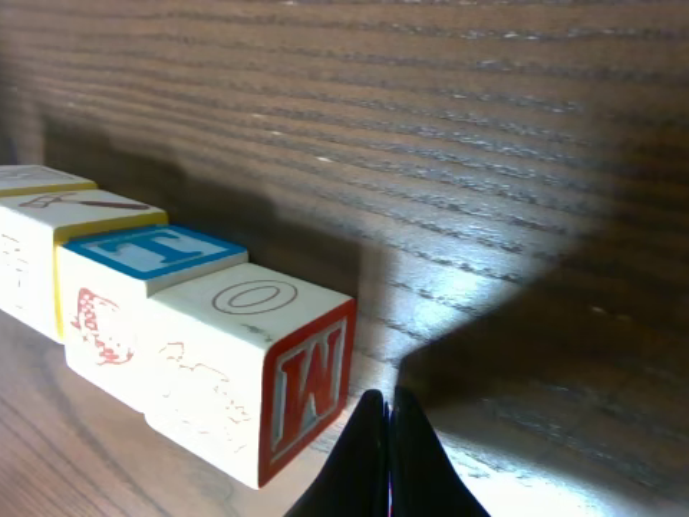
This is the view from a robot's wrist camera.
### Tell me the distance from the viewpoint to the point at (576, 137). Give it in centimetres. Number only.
7.1

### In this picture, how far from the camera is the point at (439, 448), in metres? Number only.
0.068

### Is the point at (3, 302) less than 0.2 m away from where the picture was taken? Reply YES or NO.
YES

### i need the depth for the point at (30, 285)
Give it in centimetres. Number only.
11.2

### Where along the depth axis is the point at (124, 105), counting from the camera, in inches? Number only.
5.0

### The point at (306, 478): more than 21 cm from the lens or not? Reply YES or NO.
NO

